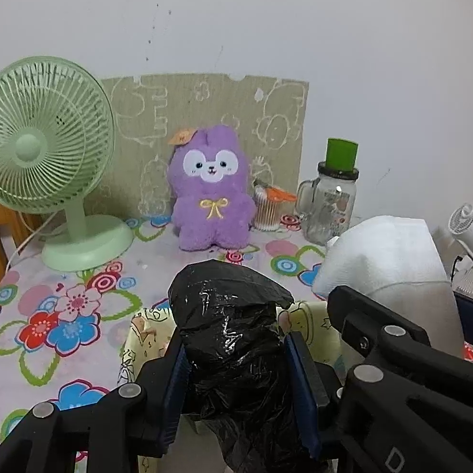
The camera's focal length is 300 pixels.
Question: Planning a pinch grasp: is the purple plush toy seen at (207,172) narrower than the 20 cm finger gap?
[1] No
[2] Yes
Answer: 2

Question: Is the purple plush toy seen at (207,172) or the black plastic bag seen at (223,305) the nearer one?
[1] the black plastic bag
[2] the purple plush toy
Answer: 1

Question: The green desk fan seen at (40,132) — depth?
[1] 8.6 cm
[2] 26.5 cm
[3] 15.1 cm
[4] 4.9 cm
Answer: 2

